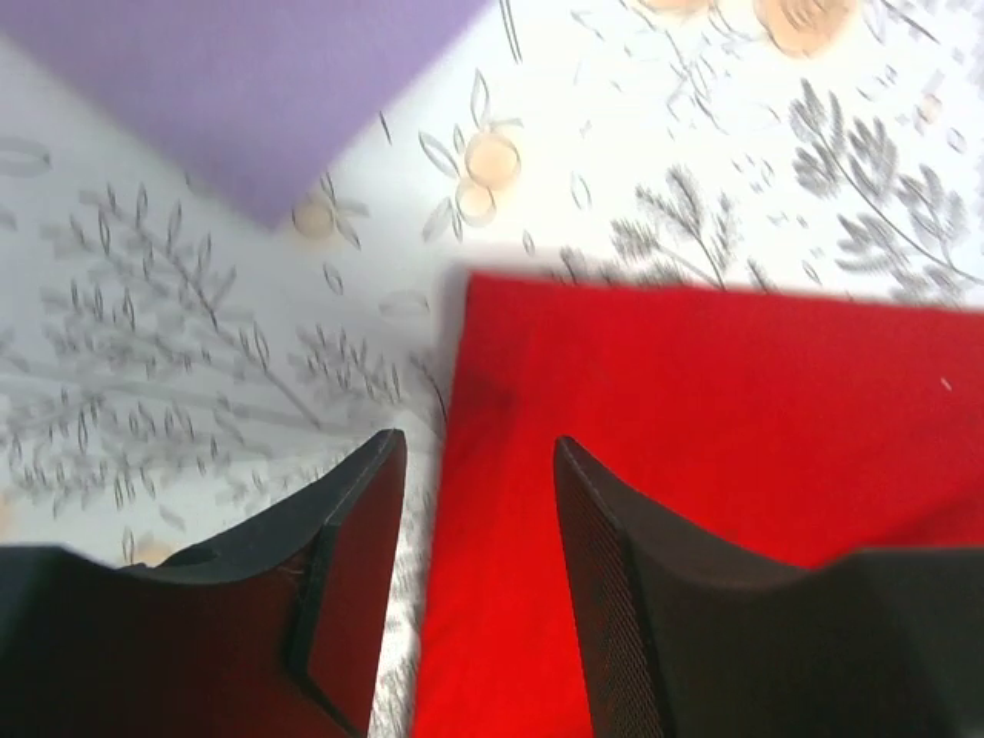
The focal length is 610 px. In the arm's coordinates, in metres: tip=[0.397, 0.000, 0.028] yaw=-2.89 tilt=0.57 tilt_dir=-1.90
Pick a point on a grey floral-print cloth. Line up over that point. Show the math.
Grey floral-print cloth: at (200, 357)
Spot straight below the gripper: (456, 420)
Error right in the picture ≈ -0.059 m
Error up in the picture ≈ 0.026 m
Picture right, in the arm's axes = (cos(yaw), sin(yaw)) = (cos(-2.89), sin(-2.89)) = (-0.969, -0.249)
Picture up, in the arm's axes = (-sin(yaw), cos(yaw)) = (0.249, -0.969)
Move = error right × picture right + error up × picture up = -0.059 × (-0.969, -0.249) + 0.026 × (0.249, -0.969) = (0.064, -0.011) m
Goal = tip + move = (0.397, 0.000) + (0.064, -0.011) = (0.461, -0.011) m
Length of the move = √(0.064² + (-0.011)²) = 0.065 m
Lined up before the move (within 0.02 m)? 0.065 ≥ 0.02, so no
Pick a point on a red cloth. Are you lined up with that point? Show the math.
Red cloth: at (811, 429)
Spot straight below the gripper: (456, 420)
Error right in the picture ≈ 0.126 m
Error up in the picture ≈ -0.023 m
Picture right, in the arm's axes = (cos(yaw), sin(yaw)) = (cos(-2.89), sin(-2.89)) = (-0.969, -0.249)
Picture up, in the arm's axes = (-sin(yaw), cos(yaw)) = (0.249, -0.969)
Move = error right × picture right + error up × picture up = 0.126 × (-0.969, -0.249) + (-0.023) × (0.249, -0.969) = (-0.128, -0.009) m
Goal = tip + move = (0.397, 0.000) + (-0.128, -0.009) = (0.269, -0.009) m
Length of the move = √((-0.128)² + (-0.009)²) = 0.128 m
Lined up (within 0.02 m)? 0.128 ≥ 0.02, so no
